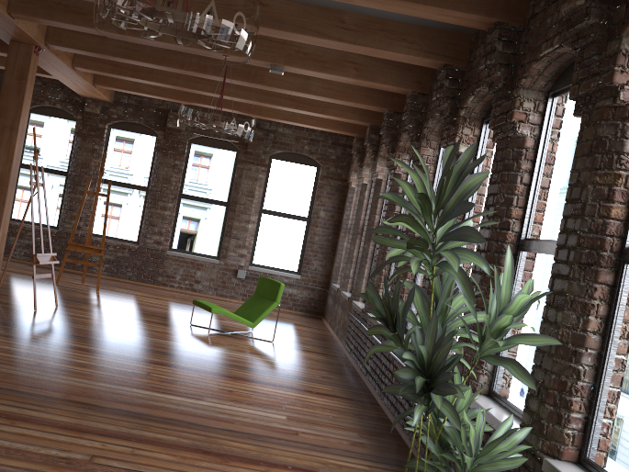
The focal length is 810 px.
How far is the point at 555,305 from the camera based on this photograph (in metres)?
4.14

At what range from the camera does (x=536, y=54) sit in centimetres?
508

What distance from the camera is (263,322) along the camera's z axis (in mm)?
12420

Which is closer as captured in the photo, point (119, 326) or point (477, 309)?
point (477, 309)

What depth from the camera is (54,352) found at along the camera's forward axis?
7326 mm

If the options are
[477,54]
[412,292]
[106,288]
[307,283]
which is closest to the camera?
[412,292]

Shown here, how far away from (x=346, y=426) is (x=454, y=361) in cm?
301

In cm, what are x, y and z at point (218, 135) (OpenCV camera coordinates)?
(-104, -108, 870)

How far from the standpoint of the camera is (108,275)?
1438 centimetres

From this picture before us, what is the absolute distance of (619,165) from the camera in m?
3.90

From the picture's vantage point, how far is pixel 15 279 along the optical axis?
11.8 meters

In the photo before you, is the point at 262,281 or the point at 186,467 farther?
the point at 262,281

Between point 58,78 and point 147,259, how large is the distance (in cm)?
371

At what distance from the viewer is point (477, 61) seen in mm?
6577

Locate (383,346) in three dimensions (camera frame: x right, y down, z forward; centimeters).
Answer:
(34, 55, 406)

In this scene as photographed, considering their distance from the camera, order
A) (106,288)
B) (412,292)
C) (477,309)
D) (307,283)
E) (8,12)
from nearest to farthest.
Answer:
(412,292) → (477,309) → (8,12) → (106,288) → (307,283)

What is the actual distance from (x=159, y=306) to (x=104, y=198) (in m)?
3.40

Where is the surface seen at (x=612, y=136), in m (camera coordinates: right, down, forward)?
(1.41, -0.47, 3.96)

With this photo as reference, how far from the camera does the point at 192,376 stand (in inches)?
293

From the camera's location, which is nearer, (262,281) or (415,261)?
(415,261)

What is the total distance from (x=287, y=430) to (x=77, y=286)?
7.19 m

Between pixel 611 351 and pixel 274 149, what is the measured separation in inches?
437

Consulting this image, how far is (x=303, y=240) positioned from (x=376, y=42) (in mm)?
8142
